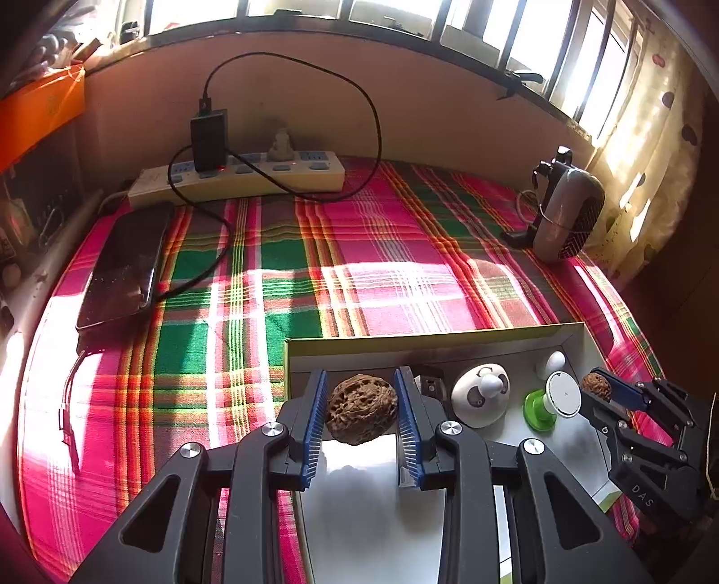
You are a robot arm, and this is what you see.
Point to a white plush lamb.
No white plush lamb in this image

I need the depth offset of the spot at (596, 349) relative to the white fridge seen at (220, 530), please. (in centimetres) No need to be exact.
No white fridge in view

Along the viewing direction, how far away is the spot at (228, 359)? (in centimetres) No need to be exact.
15

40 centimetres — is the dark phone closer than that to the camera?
Yep

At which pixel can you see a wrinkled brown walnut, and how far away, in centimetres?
(362, 409), 10 centimetres

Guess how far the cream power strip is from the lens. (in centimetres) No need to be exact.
25

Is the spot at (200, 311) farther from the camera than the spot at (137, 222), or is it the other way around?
spot at (137, 222)

